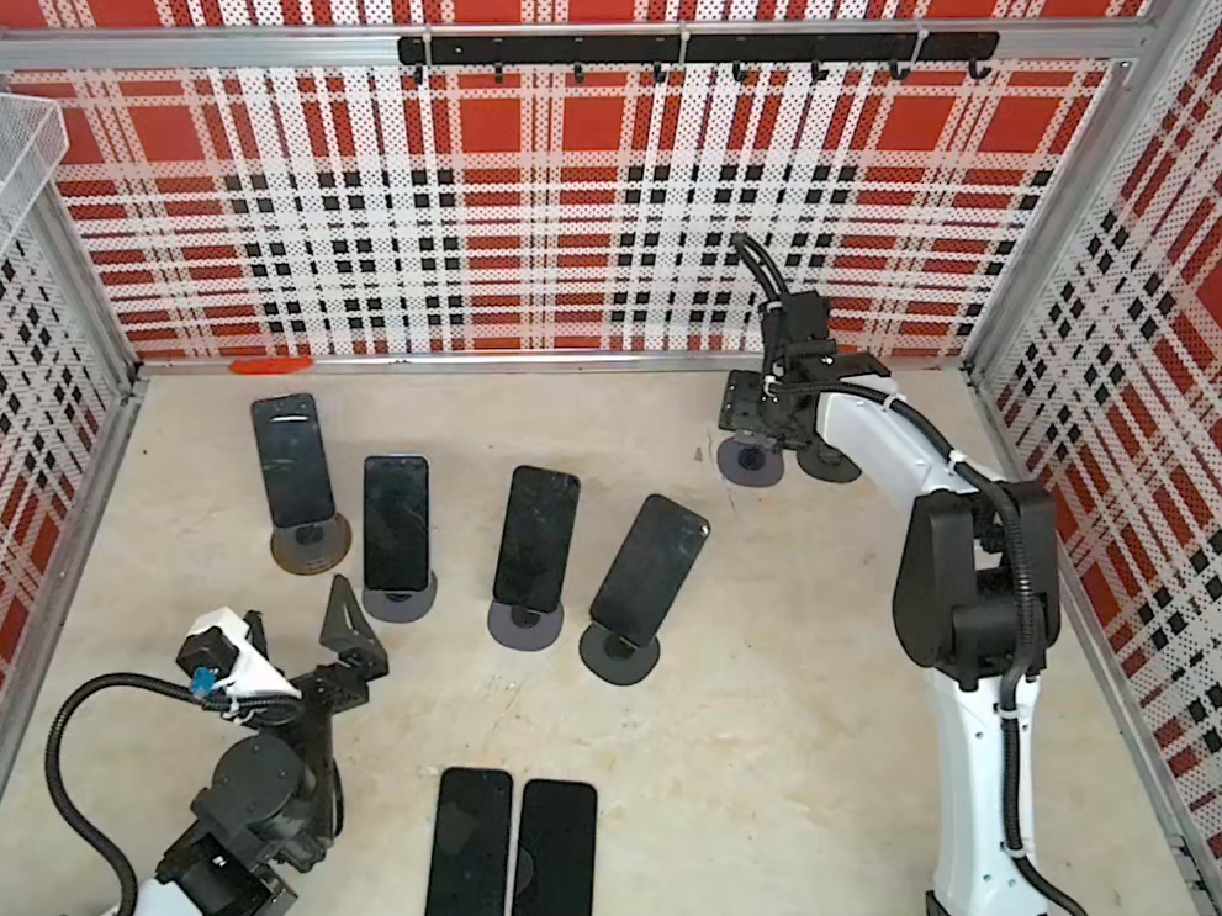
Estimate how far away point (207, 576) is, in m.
1.03
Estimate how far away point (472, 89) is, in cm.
97.7
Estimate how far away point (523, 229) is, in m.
1.13
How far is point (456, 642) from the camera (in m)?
0.98
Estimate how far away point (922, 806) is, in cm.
86.3
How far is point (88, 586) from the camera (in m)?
1.03
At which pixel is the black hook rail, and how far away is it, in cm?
(496, 52), 89.0 cm
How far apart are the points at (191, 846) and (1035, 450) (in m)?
1.08
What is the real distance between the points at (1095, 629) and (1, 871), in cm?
117.0
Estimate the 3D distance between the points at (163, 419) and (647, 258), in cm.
66.8
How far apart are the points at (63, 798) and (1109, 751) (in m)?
0.98
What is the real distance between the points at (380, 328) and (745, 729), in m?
0.71
